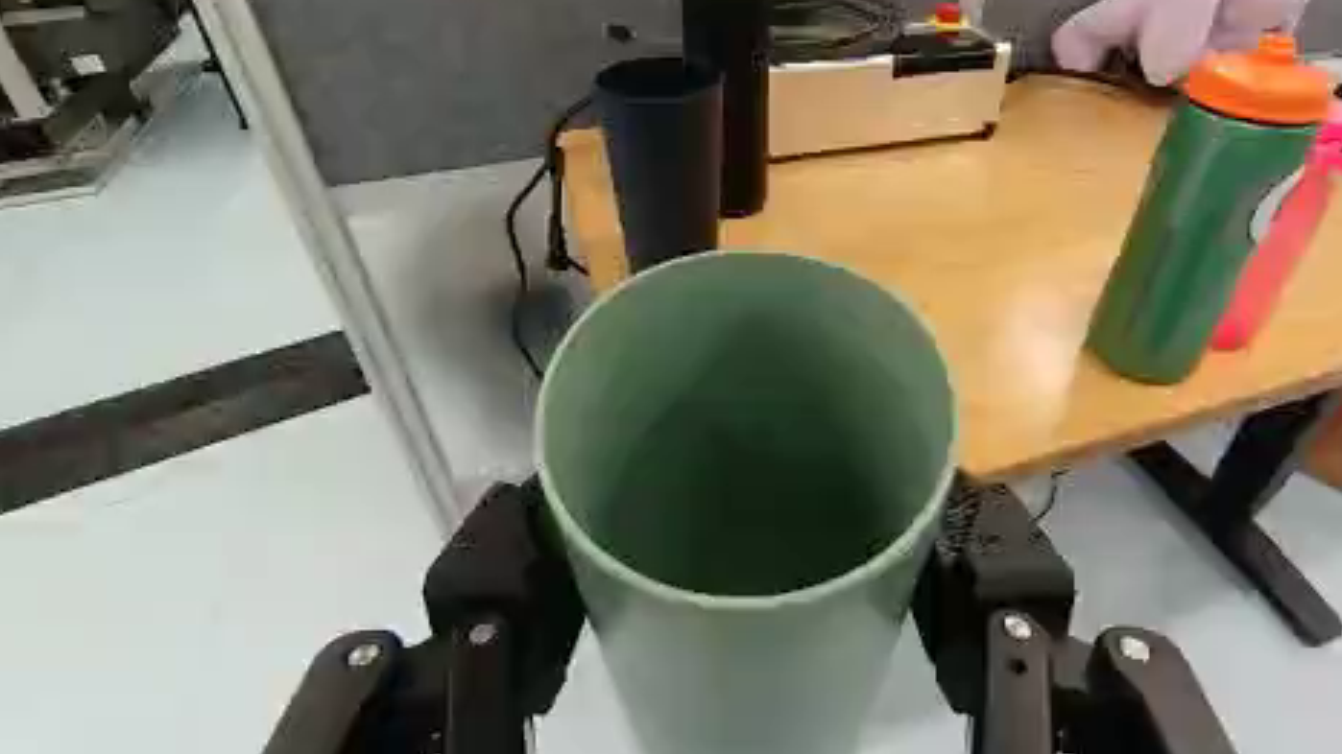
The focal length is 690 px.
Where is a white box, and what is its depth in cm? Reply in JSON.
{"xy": [885, 102], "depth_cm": 74.1}
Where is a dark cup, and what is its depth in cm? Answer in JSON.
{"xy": [660, 156], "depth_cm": 46.0}
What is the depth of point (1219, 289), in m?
0.423
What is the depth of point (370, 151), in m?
0.803
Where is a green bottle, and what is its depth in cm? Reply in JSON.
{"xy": [1205, 217], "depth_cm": 39.7}
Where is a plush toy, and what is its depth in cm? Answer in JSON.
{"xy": [1193, 1], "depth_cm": 78.0}
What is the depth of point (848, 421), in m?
0.167
